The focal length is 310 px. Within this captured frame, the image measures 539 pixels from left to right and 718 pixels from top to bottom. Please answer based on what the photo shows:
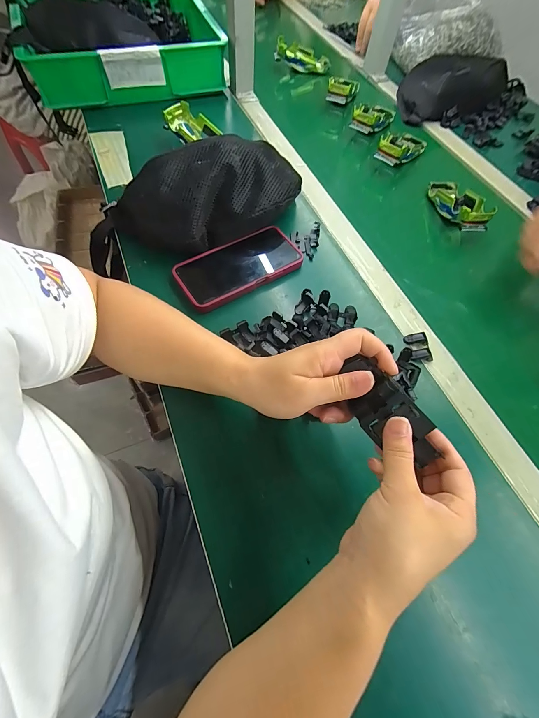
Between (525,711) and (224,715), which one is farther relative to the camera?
(525,711)

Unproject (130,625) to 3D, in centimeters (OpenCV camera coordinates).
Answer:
(-15.2, 29.2, 33.6)

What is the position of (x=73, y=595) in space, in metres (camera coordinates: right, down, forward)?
(-0.129, 0.155, 0.202)

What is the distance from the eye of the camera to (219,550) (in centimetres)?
27.4

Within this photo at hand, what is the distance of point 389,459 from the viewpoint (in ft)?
0.715

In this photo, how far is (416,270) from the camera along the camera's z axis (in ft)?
1.877

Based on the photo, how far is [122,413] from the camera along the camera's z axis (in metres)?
1.059

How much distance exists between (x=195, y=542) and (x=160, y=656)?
12.8cm

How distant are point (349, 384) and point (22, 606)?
0.824ft

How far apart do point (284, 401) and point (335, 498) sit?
0.388 ft

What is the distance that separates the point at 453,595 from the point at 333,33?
1.160m

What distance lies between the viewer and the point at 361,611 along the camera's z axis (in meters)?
0.181

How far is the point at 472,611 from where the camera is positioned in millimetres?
262

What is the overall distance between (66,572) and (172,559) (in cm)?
24.4

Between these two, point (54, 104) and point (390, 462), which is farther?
point (54, 104)

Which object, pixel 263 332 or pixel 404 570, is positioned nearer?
pixel 404 570

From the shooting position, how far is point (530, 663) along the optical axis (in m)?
0.246

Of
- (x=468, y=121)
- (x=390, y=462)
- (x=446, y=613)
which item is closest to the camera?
(x=390, y=462)

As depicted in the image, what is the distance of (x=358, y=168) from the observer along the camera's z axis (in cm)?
63.3

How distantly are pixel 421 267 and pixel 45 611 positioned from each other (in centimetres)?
64.8

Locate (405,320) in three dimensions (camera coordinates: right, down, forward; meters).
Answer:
(0.177, -0.049, 0.399)

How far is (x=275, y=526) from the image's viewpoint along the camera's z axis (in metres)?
0.281

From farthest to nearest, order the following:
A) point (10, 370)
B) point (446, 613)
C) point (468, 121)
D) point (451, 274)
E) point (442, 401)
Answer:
point (468, 121) > point (451, 274) > point (442, 401) > point (446, 613) > point (10, 370)
